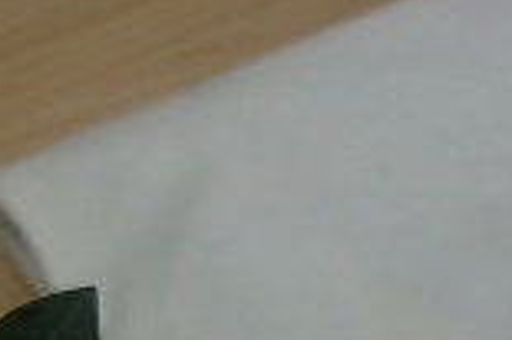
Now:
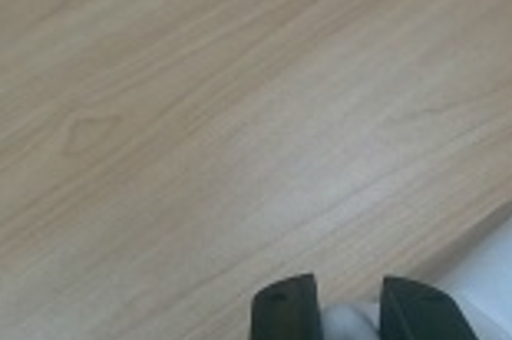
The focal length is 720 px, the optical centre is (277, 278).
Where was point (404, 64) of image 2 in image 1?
[202, 21]
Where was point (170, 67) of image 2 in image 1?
out of view
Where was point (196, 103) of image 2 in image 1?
[9, 42]
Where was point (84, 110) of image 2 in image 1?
out of view
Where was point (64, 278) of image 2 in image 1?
out of view
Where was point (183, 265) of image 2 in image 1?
out of view
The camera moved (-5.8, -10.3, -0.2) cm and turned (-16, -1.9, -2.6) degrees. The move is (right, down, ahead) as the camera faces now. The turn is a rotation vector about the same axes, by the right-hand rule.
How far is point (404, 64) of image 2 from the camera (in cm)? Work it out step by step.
In image 1: (202, 21)
Lens distortion: small
Corrected for the turn = (202, 21) rotated by (16, 1.9, 2.6) degrees = (235, -240)
Disparity in y = -240 - 64 = -304 px
Pixels from centre = -240 - 278 = -518 px
Depth = (focal length * move down - pixels from centre * move ahead) / disparity = (720 * (-10.3) - (-518) * (-0.2)) / (-304) = (-7416 - 103.6) / (-304) = -7519.6 / (-304) = 24.7 cm
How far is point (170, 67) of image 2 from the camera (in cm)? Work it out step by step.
In image 1: out of view, so can't triangulate
Depth by eye ≈ 23.8 cm
